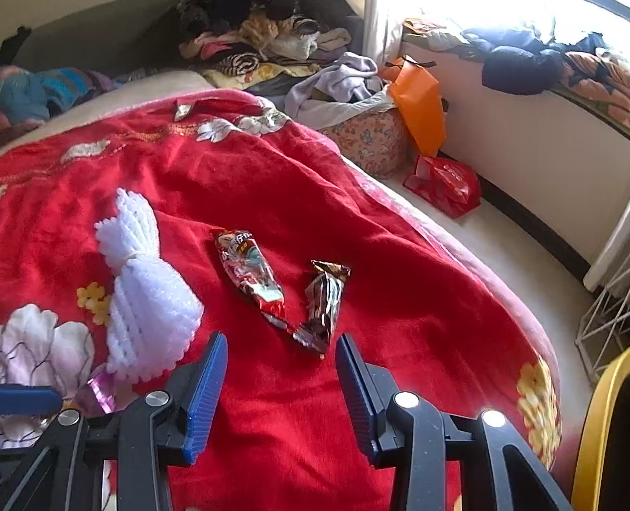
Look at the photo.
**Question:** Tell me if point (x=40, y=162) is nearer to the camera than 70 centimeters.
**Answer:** yes

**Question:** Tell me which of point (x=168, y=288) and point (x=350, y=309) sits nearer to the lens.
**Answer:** point (x=168, y=288)

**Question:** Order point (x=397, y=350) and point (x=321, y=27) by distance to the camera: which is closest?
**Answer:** point (x=397, y=350)

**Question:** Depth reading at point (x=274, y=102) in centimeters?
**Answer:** about 142.2 centimeters

